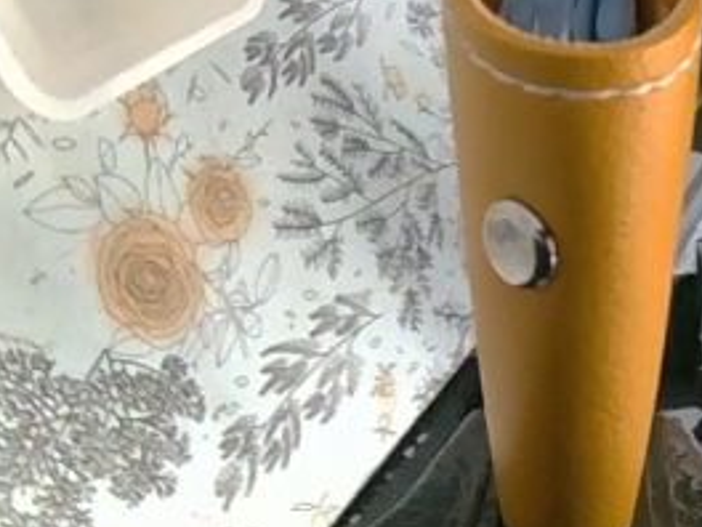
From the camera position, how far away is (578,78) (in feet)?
0.234

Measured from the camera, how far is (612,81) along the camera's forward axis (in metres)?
0.071

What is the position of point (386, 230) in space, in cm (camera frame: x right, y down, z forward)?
(1.6, -1.3, 46.6)

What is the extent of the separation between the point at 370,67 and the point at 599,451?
1.307ft

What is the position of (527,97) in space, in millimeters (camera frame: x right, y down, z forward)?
(12, -11, 74)

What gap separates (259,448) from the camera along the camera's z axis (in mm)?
394

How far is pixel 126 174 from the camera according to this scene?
378 millimetres

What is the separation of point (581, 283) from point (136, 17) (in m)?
0.296

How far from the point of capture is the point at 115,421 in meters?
0.355

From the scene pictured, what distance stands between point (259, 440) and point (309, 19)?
0.166 m

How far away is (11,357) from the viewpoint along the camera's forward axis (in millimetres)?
336

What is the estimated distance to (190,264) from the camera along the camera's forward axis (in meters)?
0.389

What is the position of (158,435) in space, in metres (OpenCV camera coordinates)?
(-0.056, 0.052, 0.366)

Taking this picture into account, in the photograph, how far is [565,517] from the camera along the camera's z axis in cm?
9.8

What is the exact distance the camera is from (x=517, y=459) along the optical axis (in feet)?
0.316
